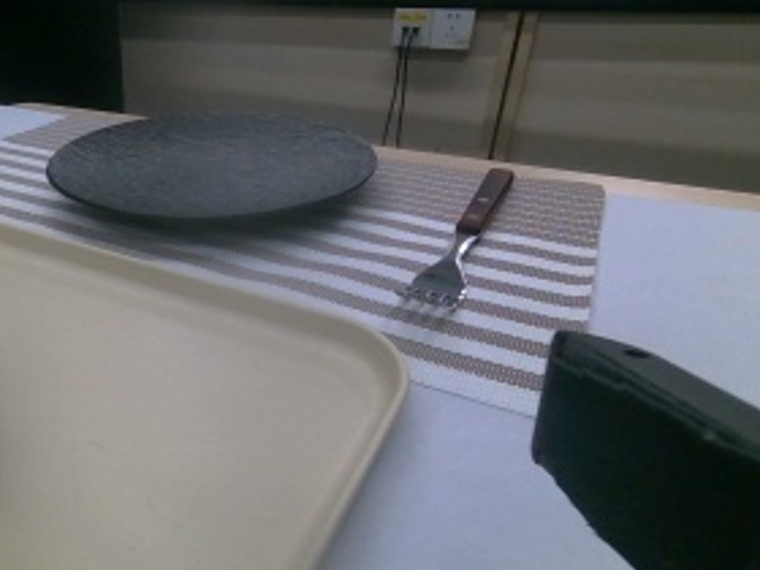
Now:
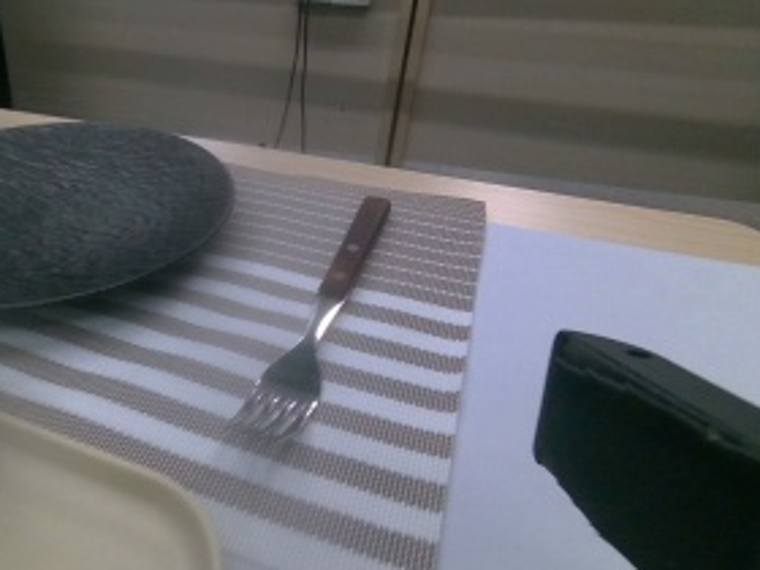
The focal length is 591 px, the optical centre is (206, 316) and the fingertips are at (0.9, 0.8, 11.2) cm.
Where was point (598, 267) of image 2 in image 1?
[720, 225]
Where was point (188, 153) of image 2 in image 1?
[330, 134]
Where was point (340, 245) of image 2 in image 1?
[470, 200]
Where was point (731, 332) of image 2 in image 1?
out of view
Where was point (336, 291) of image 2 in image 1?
[472, 228]
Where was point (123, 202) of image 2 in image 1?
[275, 166]
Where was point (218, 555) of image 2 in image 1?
[405, 373]
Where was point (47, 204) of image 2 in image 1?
[209, 167]
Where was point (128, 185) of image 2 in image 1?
[278, 156]
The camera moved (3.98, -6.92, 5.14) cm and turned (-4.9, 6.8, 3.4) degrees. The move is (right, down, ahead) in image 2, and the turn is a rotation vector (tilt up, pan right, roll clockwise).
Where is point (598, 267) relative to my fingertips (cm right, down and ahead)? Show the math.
In image 1: (720, 225)
Lens distortion: small
Without the rotation = (720, 225) rotated by (4.9, -6.8, -3.4) degrees = (609, 156)
Shift in y = 156 - 267 = -111 px
Pixels from centre = 156 - 316 = -160 px
Depth = (focal length * move down - pixels from centre * move ahead) / shift = (591 * (-6.92) - (-160) * 5.14) / (-111) = (-4089.72 - (-822.4)) / (-111) = -3267.32 / (-111) = 29.4 cm
Right of the camera ~ 19.7 cm
Down from the camera ~ -2.5 cm
Offset = (right, down, depth) - fingertips = (19.7, -2.5, 29.4) - (0.9, 0.8, 11.2) = (18.8, -3.3, 18.2) cm
Between the fingers? no
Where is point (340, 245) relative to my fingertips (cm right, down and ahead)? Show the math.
In image 1: (470, 200)
Lens distortion: small
Without the rotation = (470, 200) rotated by (4.9, -6.8, -3.4) degrees = (386, 140)
Shift in y = 140 - 245 = -105 px
Pixels from centre = 140 - 316 = -176 px
Depth = (focal length * move down - pixels from centre * move ahead) / shift = (591 * (-6.92) - (-176) * 5.14) / (-105) = (-4089.72 - (-904.64)) / (-105) = -3185.08 / (-105) = 30.3 cm
Right of the camera = (x - centre x) * depth / focal length = (340 - 206) * 30.3 / 591 = 6.9 cm
Down from the camera = (y - centre y) * depth / focal length = (245 - 316) * 30.3 / 591 = -3.6 cm
Offset = (right, down, depth) - fingertips = (6.9, -3.6, 30.3) - (0.9, 0.8, 11.2) = (6.0, -4.4, 19.1) cm
Between the fingers? no
